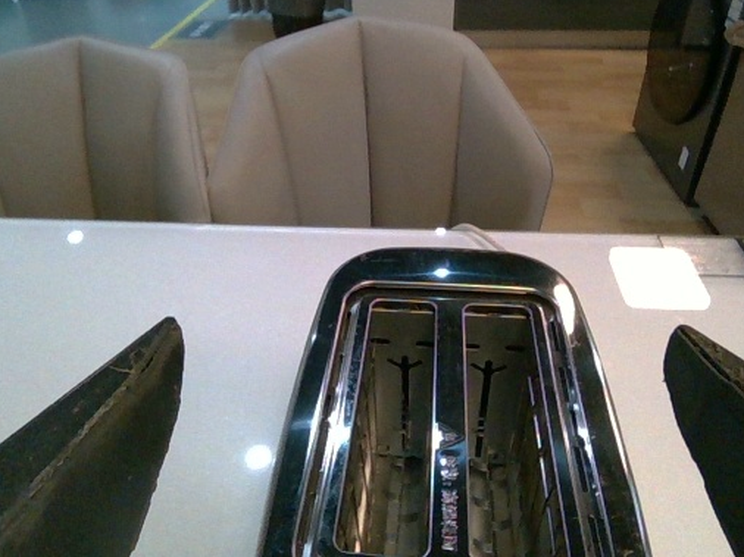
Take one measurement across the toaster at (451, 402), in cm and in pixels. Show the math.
Physical size ≈ 15.1 cm
Edges: (291, 402), (610, 402)
Size in pixels = 610 − 291 = 319 px
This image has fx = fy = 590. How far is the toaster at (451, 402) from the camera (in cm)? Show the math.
Depth = focal length × physical size / size in pixels = 590 × 15.1 / 319 = 27.9 cm
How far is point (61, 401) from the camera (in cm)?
7.6
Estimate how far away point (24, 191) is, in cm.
89.8
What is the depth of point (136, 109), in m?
0.838
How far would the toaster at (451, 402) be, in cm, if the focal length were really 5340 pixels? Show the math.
Depth = focal length × physical size / size in pixels = 5340 × 15.1 / 319 = 252.8 cm
